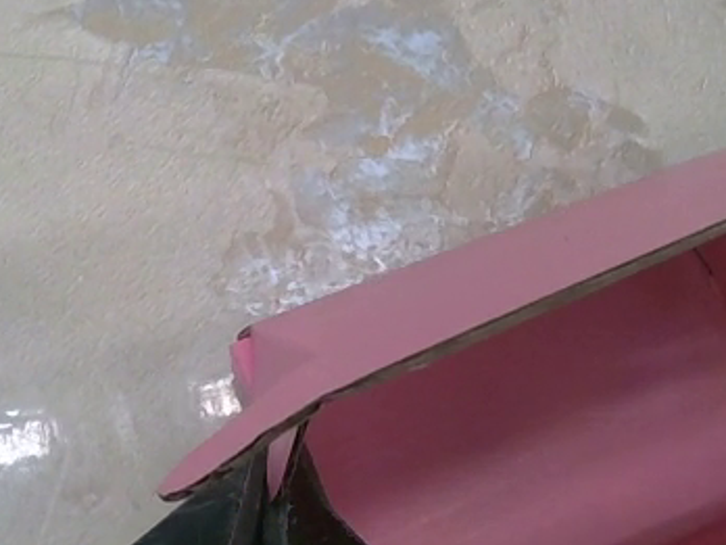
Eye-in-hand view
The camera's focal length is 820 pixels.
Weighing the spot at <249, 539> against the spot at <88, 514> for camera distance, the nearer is the spot at <249, 539>.
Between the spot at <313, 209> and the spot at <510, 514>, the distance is 89 millimetres.
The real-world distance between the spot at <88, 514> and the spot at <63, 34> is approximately 125 millimetres.
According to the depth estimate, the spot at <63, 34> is 215 millimetres from the camera.
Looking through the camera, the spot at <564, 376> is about 203 millimetres away.
